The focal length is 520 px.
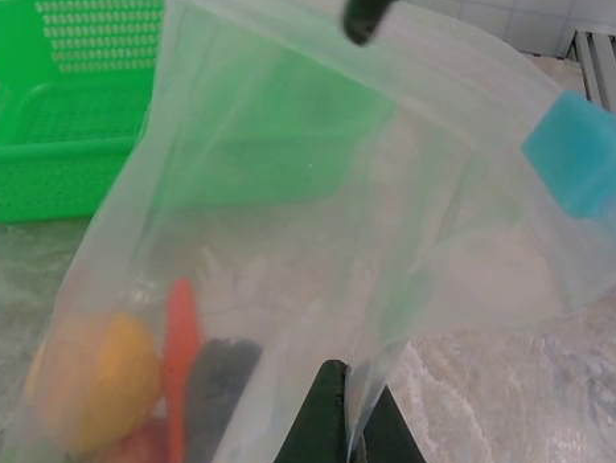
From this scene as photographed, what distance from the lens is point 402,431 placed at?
69 millimetres

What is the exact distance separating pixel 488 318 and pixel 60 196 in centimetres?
32.2

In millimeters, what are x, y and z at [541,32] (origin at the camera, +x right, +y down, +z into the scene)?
(307, -261, 649)

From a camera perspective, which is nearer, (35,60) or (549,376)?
(549,376)

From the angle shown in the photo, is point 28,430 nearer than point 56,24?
Yes

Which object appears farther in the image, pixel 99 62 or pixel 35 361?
pixel 99 62

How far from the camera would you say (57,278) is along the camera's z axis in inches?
15.37

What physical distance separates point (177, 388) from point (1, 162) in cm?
18.1

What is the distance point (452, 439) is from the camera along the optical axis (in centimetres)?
30.8

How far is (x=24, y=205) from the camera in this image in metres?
0.398

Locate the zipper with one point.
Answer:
[265,5]

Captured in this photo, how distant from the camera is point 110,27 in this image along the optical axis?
1.714 feet

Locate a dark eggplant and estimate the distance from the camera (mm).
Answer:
(221,392), 319 mm

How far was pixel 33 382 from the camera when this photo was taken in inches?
12.97

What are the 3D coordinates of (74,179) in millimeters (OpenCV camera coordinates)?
(-165, -37, 375)

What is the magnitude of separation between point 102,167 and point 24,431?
0.555 ft

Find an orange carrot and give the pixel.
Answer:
(180,365)

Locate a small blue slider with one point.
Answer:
[588, 160]

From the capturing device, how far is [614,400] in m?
0.320

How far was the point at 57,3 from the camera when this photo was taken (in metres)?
0.504

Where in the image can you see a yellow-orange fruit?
(106,378)

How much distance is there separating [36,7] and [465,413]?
0.520 m
